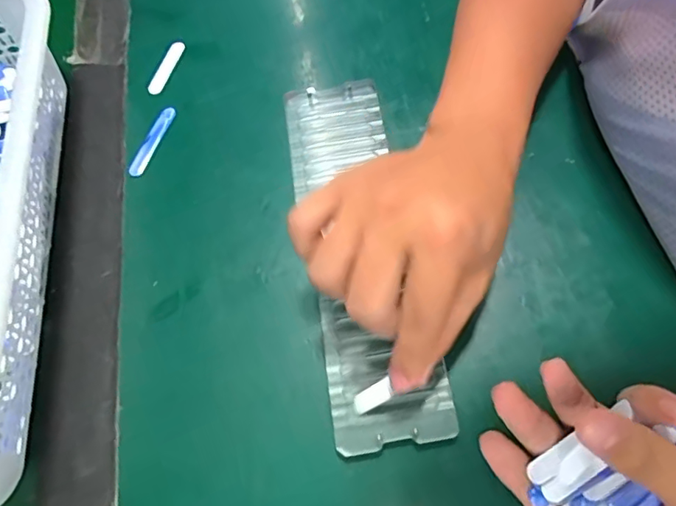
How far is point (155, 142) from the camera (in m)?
0.378
